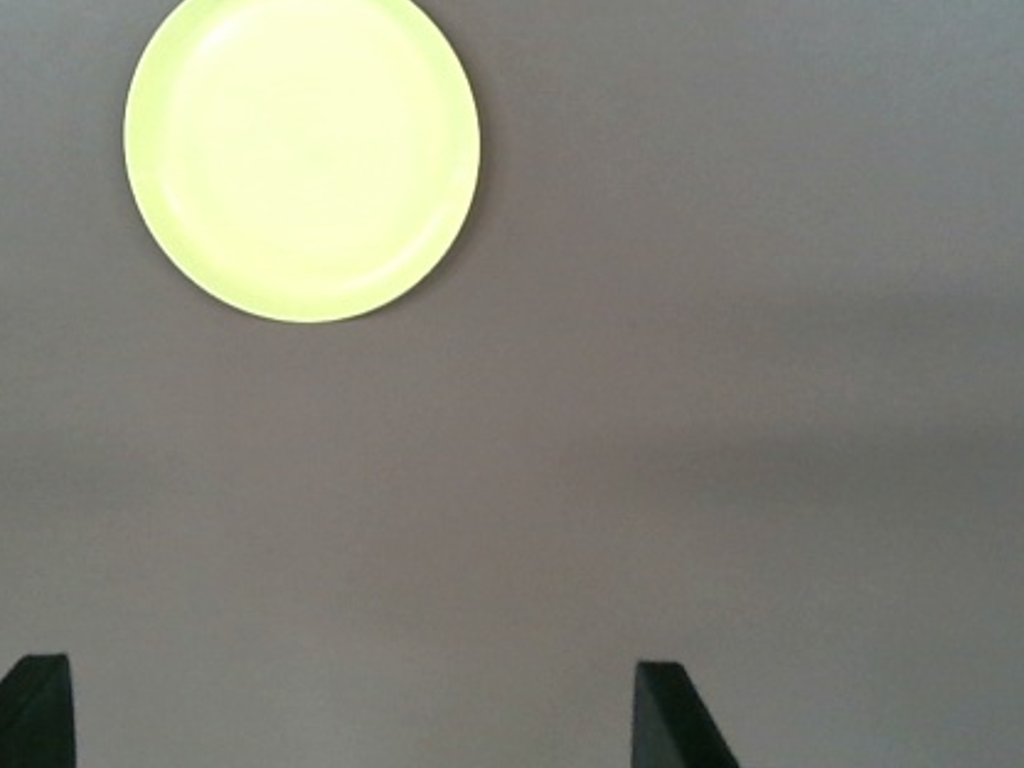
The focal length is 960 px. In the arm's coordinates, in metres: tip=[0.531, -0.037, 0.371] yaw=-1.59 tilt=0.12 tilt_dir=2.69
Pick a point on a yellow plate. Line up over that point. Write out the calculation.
Yellow plate: at (304, 131)
Spot straight below the gripper: (434, 294)
Offset right in the picture ≈ -0.068 m
Offset up in the picture ≈ 0.089 m
Picture right, in the arm's axes = (cos(yaw), sin(yaw)) = (cos(-1.59), sin(-1.59)) = (-0.019, -1.000)
Picture up, in the arm's axes = (-sin(yaw), cos(yaw)) = (1.000, -0.019)
Move = offset right * picture right + offset up * picture up = -0.068 * (-0.019, -1.000) + 0.089 * (1.000, -0.019) = (0.090, 0.066) m
New position = tip + move = (0.531, -0.037) + (0.090, 0.066) = (0.621, 0.029) m
Length of the move = sqrt(0.090^2 + 0.066^2) = 0.112 m
Lined up to begin with (within 0.02 m)? 0.112 >= 0.02, so no
